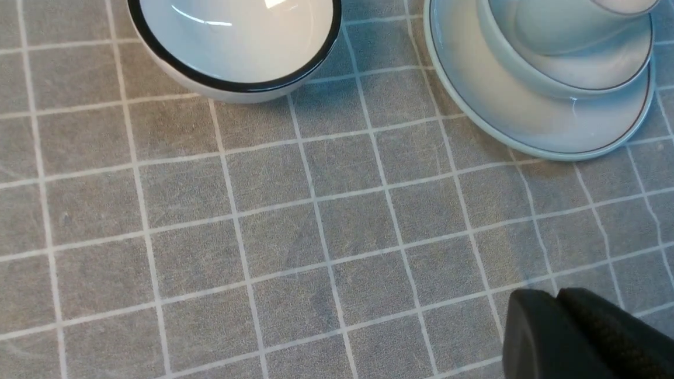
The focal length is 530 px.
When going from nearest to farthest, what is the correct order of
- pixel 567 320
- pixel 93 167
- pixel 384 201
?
1. pixel 567 320
2. pixel 93 167
3. pixel 384 201

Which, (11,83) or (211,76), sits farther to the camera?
(11,83)

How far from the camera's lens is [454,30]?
361 mm

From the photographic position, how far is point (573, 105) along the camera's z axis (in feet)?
1.200

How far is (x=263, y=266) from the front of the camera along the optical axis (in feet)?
0.992

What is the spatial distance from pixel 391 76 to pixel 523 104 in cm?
9.2

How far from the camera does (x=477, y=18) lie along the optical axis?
0.359m

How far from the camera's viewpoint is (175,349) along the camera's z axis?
28.0cm

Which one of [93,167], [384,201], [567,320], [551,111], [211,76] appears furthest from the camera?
[551,111]

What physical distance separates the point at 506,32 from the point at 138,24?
231 mm

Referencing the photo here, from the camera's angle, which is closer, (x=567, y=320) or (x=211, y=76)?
(x=567, y=320)

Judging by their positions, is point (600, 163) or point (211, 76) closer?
point (211, 76)

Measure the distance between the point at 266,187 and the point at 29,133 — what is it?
132 millimetres

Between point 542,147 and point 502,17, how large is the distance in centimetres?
9.1

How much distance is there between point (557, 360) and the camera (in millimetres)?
89

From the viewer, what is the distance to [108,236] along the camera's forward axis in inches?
11.38

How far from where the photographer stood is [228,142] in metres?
0.318

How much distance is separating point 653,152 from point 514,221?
5.34 inches

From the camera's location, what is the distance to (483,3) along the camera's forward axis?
32.5cm

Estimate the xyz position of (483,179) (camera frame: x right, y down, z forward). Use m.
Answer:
(0.098, -0.007, 0.349)

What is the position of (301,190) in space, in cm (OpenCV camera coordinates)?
(-2.2, 0.0, 32.0)

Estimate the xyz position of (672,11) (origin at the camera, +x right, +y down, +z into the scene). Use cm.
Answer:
(27.9, -14.8, 43.8)

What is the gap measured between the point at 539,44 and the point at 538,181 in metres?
0.092
